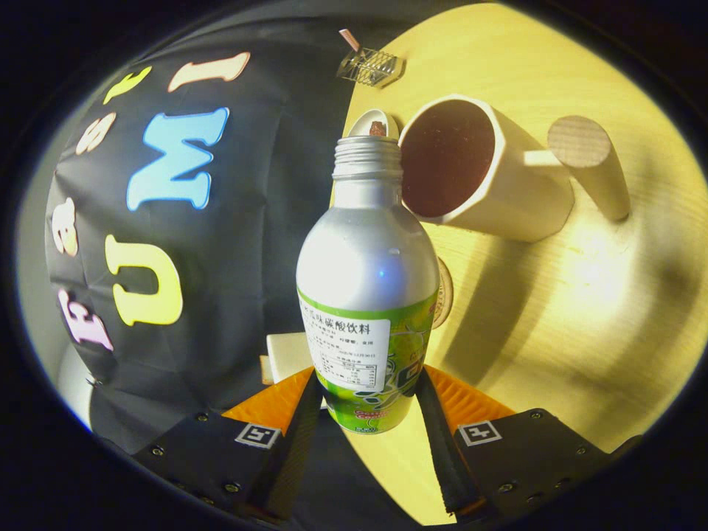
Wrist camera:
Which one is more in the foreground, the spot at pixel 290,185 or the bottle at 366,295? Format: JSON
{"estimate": "bottle at 366,295"}
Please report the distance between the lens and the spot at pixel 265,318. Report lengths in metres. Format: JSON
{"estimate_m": 0.665}
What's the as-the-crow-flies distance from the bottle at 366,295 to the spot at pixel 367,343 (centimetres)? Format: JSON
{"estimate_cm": 2.3}
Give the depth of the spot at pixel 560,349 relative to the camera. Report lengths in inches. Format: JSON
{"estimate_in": 4.7}
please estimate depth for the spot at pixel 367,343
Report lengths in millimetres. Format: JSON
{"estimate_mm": 85}
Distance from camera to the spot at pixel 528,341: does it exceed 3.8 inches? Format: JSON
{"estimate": true}
